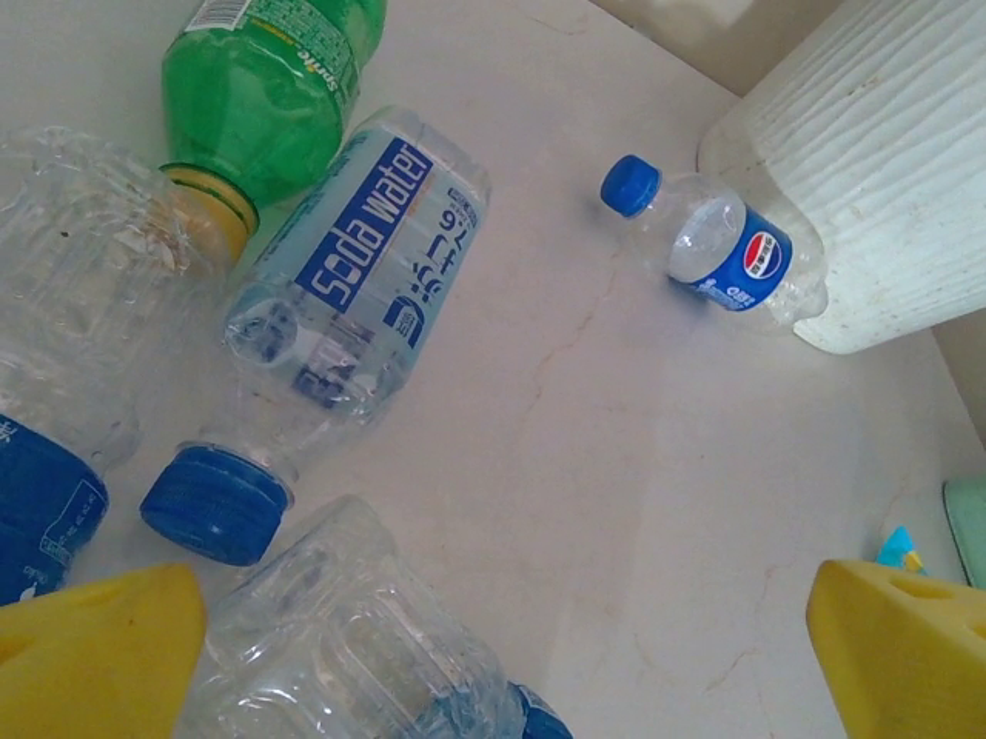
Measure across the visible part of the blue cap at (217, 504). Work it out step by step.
True size ≈ 3.0 cm
Edge pixels: (161, 476), (273, 532)
Size in the image = √((273 - 161)² + (532 - 476)²) = 125 px
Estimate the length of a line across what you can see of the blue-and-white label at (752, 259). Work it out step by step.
True size ≈ 5.3 cm
Edge pixels: (718, 303), (777, 228)
Size in the image = √((777 - 718)² + (303 - 228)²) = 95 px
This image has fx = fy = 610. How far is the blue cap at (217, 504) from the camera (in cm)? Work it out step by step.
Depth = focal length · true size / size in the image = 610 · 3.0 / 125 = 14.6 cm
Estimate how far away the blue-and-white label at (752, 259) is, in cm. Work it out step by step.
Depth = focal length · true size / size in the image = 610 · 5.3 / 95 = 34.0 cm
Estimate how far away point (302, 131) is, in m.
0.197
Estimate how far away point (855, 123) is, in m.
0.356
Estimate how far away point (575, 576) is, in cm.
24.5
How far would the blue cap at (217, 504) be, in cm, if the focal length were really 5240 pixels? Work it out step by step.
Depth = focal length · true size / size in the image = 5240 · 3.0 / 125 = 125.8 cm
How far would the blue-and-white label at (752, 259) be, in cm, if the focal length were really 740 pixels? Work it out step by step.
Depth = focal length · true size / size in the image = 740 · 5.3 / 95 = 41.3 cm
